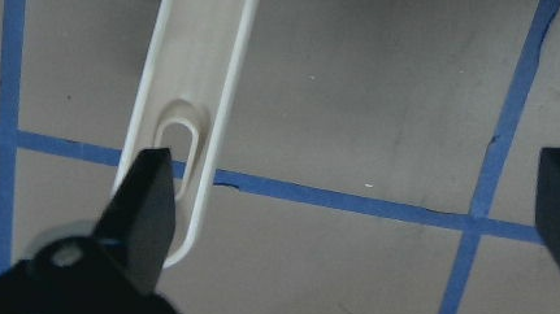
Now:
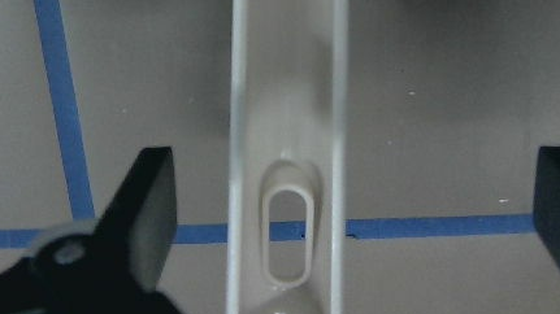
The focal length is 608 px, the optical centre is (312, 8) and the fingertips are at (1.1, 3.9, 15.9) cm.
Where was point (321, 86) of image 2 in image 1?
[226, 50]
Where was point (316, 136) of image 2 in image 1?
[213, 88]
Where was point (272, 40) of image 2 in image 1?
[198, 3]
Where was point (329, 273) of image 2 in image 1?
[196, 195]
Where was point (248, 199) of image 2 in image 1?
[148, 124]
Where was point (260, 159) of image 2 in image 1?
[164, 94]
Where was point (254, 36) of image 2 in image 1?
out of view
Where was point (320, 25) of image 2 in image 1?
[235, 1]
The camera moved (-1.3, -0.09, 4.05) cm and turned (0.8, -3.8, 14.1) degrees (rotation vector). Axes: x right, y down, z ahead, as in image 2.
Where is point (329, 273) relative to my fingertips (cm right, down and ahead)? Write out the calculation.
In image 1: (196, 195)
Lens distortion: small
With the camera's turn undone = (196, 195) rotated by (-0.8, 3.8, -14.1) degrees = (286, 220)
Parallax in y = 220 - 273 = -53 px
Pixels from centre = 220 - 8 = 212 px
Depth = (focal length × move down - pixels from centre × move ahead) / parallax = (608 × (-0.09) - 212 × 4.05) / (-53) = (-54.72 - 858.6) / (-53) = -913.32 / (-53) = 17.2 cm
Right of the camera = (x - centre x) × depth / focal length = (329 - 312) × 17.2 / 608 = 0.5 cm
Down from the camera = (y - centre y) × depth / focal length = (273 - 8) × 17.2 / 608 = 7.5 cm
From the fingertips = (right, down, depth) - fingertips = (0.5, 7.5, 17.2) - (1.1, 3.9, 15.9) = (-0.6, 3.6, 1.3) cm
Between the fingers? no
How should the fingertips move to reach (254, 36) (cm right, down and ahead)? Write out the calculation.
In image 1: out of view, so can't triangulate
Depth ≈ 18.1 cm
Right of the camera = (x - centre x) × depth / focal length = (254 - 312) × 18.1 / 608 = -1.7 cm
Down from the camera = (y - centre y) × depth / focal length = (36 - 8) × 18.1 / 608 = 0.8 cm
From the fingertips = (right, down, depth) - fingertips = (-1.7, 0.8, 18.1) - (1.1, 3.9, 15.9) = (-2.8, -3.1, 2.2) cm
Between the fingers? no
